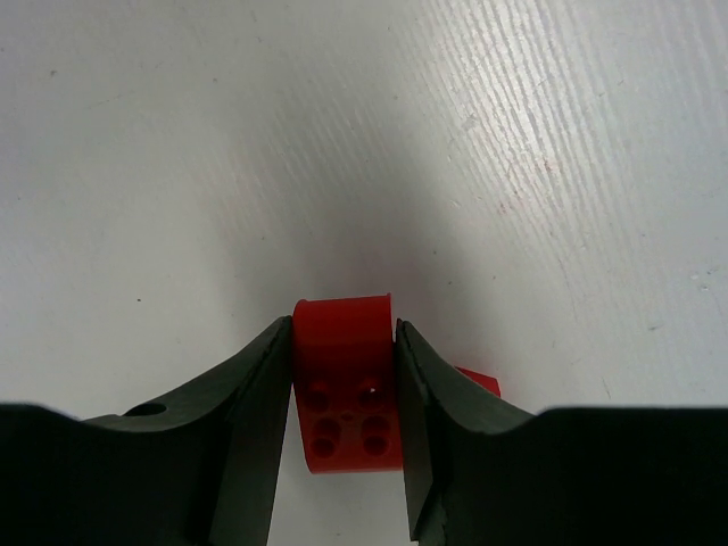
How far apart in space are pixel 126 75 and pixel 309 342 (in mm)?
138

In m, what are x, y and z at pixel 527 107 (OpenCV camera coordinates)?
(0.059, -0.063, 0.161)

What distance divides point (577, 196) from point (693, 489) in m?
0.154

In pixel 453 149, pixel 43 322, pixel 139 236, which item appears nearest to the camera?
pixel 453 149

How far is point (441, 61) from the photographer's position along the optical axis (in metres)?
0.161

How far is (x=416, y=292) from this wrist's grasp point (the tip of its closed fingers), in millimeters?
47

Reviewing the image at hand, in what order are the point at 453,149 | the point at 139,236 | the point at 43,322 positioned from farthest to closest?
1. the point at 43,322
2. the point at 139,236
3. the point at 453,149

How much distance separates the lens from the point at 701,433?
1.29 inches

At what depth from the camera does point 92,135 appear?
0.189m

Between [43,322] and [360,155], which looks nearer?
[360,155]

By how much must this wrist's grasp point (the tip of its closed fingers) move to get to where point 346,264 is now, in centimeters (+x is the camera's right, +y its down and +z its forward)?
(-0.1, -2.3, 3.8)

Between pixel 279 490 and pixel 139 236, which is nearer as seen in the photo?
pixel 139 236

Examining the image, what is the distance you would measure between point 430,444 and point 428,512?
0.015 metres

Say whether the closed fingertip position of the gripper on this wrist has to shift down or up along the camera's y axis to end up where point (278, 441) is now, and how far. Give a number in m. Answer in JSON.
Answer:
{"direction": "down", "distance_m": 0.027}

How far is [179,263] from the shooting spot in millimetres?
199

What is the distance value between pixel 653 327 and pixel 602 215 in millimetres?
50

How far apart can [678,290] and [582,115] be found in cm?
7.7

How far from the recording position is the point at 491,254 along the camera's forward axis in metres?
0.177

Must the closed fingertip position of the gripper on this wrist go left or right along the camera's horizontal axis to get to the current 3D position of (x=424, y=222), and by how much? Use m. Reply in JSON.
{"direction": "right", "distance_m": 0.030}

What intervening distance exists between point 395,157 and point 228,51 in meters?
0.077

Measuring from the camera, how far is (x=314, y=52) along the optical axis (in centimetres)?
16.7

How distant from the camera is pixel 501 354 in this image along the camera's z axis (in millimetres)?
187

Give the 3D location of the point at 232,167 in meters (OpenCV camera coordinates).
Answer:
(-0.054, -0.046, 0.183)

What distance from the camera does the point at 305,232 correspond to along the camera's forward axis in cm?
18.6

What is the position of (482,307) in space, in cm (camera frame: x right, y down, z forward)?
(4.9, 1.1, 18.3)

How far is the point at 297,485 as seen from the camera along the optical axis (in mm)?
223

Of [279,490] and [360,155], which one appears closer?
[360,155]
